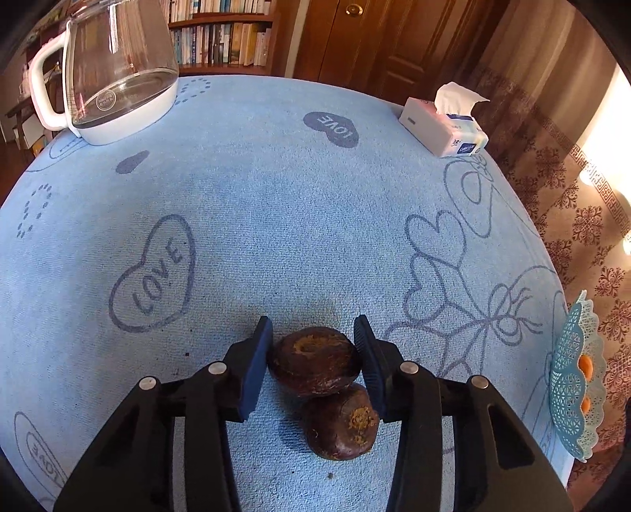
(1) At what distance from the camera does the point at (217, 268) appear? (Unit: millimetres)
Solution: Close to 141 mm.
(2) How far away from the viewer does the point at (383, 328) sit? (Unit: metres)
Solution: Roughly 0.144 m.
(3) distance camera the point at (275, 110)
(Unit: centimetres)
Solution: Around 24.5 cm.
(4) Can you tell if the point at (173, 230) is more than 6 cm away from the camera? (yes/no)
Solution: Yes
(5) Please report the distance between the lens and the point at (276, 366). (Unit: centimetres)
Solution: It's about 9.7 cm away.
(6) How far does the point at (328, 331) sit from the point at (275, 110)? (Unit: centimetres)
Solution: Around 25.5 cm, point to point.
